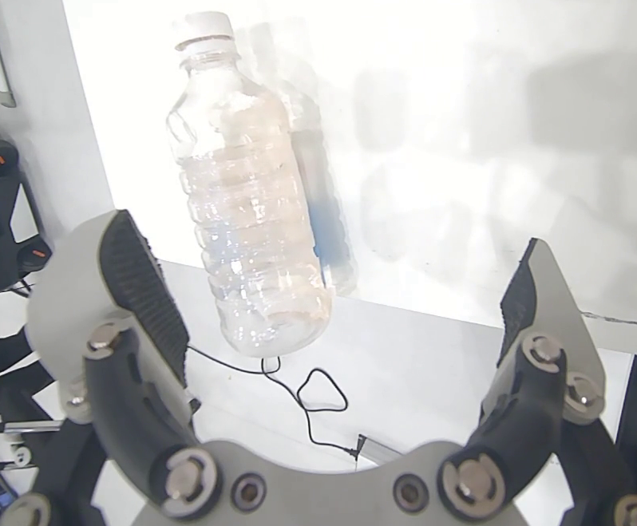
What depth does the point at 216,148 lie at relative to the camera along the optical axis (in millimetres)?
187

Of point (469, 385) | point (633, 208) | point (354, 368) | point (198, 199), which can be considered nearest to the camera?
point (633, 208)

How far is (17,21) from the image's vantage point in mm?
1231

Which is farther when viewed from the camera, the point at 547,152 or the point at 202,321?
the point at 202,321

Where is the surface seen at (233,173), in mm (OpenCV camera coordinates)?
(-43, -45, 190)

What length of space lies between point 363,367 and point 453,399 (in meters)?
0.255

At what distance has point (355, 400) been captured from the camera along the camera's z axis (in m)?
1.201

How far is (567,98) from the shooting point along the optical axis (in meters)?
0.150

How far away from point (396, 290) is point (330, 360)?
99.1 centimetres

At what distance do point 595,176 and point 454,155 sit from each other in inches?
2.45

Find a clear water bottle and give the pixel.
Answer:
(243, 215)

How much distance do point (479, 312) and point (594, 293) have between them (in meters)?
0.057

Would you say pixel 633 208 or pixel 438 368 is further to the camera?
pixel 438 368

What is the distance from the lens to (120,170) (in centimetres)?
31.0

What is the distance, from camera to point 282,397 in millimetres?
1348

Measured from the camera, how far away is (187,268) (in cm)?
129.6

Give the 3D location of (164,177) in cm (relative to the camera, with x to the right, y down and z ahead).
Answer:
(-11.7, -6.5, 28.9)

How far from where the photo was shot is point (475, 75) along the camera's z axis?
0.535ft
